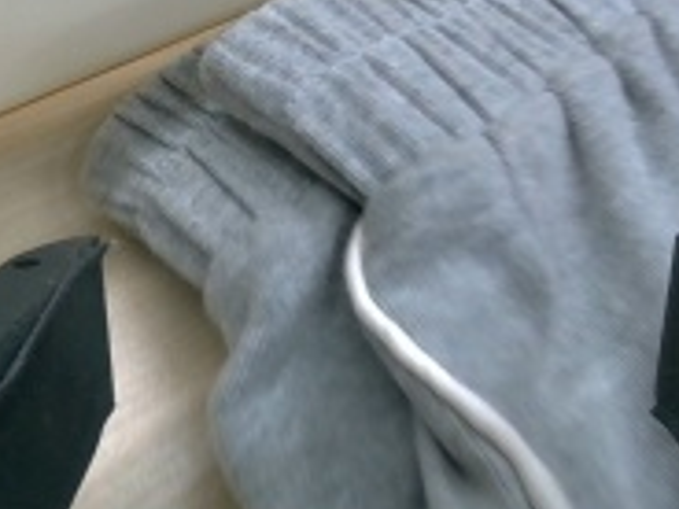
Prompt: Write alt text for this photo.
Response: Grey fabric with gathered edges and a white cord-like strip lies on a pale wood-look surface between dark gripper fingers.

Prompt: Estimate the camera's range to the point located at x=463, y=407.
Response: 9.3cm.

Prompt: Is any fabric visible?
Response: Yes, grey fabric.

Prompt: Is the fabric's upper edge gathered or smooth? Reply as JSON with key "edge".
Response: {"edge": "gathered"}

